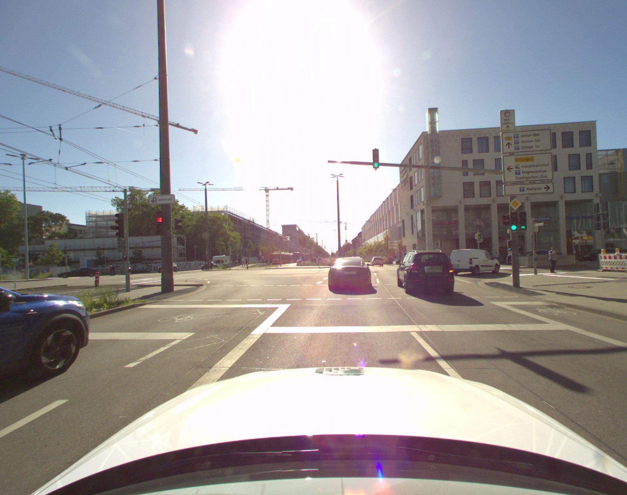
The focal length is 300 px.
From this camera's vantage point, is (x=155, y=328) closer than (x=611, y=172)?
Yes

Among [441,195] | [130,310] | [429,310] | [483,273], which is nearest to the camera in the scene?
[429,310]

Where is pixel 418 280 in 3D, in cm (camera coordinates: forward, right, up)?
(1057, 388, -118)

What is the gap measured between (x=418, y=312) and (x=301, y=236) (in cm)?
4773

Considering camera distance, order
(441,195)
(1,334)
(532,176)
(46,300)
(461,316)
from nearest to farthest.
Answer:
(1,334), (46,300), (461,316), (532,176), (441,195)

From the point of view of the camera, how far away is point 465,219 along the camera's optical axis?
45.1 m

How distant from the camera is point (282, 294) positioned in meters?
12.1

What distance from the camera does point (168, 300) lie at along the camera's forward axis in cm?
1105

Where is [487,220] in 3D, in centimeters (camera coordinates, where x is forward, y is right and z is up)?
(4763, 2925, 446)

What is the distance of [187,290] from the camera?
14.2 m

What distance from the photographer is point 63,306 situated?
432cm

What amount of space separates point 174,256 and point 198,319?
77974 mm

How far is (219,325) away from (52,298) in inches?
118

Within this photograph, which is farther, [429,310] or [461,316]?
[429,310]

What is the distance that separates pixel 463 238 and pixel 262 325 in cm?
4586

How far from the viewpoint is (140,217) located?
267 ft

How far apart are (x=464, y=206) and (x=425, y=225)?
25.1 feet

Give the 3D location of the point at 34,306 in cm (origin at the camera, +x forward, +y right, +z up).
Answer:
(401, -349, -74)

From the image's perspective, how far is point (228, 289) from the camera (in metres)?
14.3

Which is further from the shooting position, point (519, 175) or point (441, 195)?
point (441, 195)

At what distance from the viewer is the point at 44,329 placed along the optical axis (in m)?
4.10

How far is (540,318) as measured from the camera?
655 cm

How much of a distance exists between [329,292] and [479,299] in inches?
222
